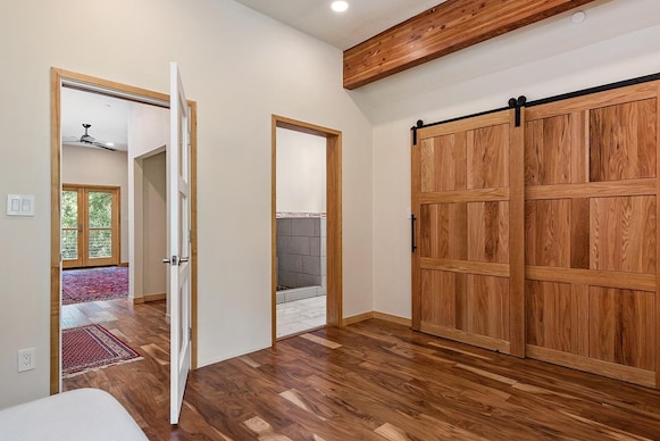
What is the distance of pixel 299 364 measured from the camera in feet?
9.59

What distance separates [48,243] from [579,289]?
3.76 m

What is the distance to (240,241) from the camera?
3.11 meters

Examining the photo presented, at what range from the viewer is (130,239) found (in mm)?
5242

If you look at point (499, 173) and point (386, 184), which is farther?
point (386, 184)

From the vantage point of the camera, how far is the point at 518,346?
10.1ft

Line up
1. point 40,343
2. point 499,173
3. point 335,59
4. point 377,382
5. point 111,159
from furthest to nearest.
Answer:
point 111,159, point 335,59, point 499,173, point 377,382, point 40,343

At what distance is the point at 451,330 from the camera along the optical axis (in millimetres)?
3543

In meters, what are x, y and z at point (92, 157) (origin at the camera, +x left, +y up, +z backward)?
(5.85, 1.55, -8.82)

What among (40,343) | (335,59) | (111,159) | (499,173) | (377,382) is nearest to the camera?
(40,343)

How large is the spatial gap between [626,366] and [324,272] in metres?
3.87

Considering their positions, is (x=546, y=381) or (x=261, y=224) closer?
(x=546, y=381)

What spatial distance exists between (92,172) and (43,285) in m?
8.01

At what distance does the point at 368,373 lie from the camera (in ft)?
8.99

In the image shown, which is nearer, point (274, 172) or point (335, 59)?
point (274, 172)

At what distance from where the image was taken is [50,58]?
2198mm

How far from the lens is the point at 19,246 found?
2085 millimetres

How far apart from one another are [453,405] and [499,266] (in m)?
1.45

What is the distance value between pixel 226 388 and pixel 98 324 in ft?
7.89

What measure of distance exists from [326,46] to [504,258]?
9.22ft

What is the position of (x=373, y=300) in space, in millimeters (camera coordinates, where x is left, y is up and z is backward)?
(-527, -984, -4385)

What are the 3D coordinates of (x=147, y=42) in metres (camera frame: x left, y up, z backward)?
(1.32, 1.28, -2.60)

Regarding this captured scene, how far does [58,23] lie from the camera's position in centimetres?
223
